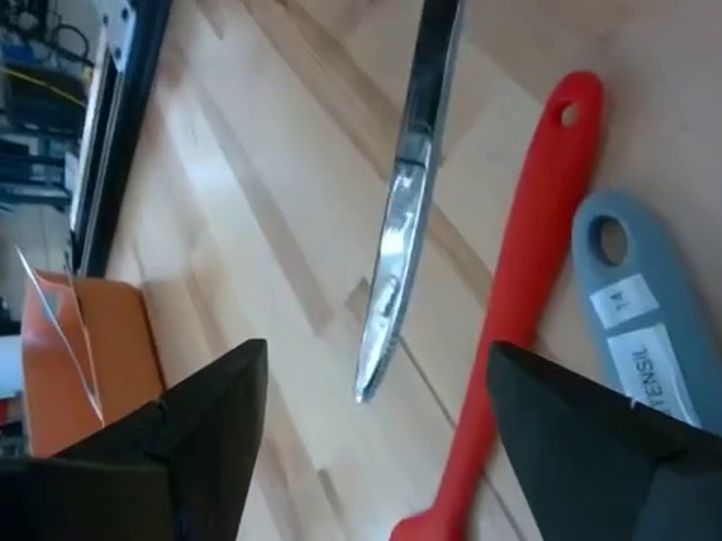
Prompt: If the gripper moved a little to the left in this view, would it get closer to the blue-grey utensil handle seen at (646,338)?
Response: No

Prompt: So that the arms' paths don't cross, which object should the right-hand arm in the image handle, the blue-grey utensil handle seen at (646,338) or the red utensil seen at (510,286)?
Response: The blue-grey utensil handle

